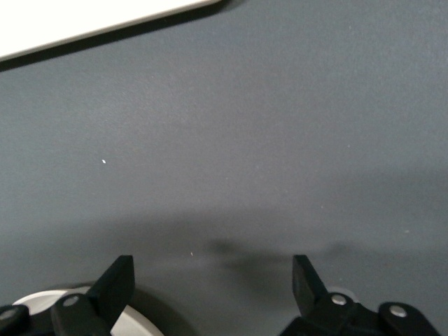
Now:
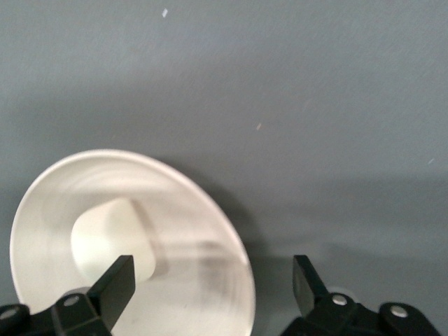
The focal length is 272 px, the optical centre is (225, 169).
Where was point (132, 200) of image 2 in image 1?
hidden
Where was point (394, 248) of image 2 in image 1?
out of view
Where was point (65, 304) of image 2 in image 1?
on the gripper
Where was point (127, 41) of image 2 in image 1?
[77, 184]
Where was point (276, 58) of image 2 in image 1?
[200, 197]
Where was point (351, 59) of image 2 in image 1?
[261, 197]
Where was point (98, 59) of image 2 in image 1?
[54, 199]
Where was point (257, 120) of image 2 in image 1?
[191, 248]
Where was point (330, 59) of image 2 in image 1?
[243, 196]
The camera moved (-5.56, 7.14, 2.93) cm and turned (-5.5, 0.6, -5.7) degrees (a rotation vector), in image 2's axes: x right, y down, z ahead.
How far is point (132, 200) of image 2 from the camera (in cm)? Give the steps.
Match in image 1: hidden, so can't triangulate
Depth ≈ 20.9 cm
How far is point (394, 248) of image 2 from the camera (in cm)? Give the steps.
Match in image 1: out of view, so can't triangulate
Depth ≈ 18.0 cm
